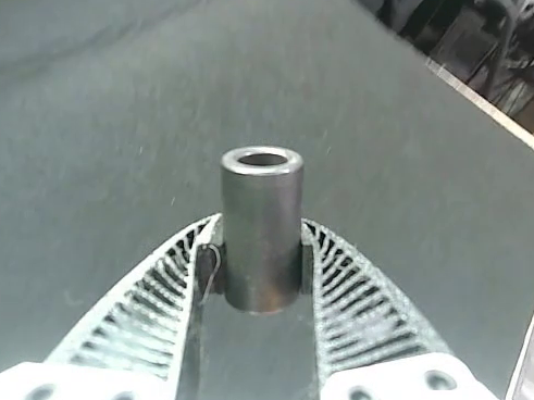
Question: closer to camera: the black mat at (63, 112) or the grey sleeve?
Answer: grey sleeve

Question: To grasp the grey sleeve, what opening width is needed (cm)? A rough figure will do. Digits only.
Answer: 2

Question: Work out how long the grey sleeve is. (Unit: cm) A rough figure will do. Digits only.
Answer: 4

